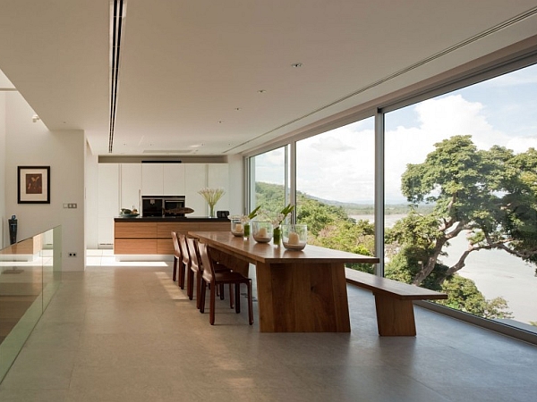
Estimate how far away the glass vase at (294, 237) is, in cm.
466.4
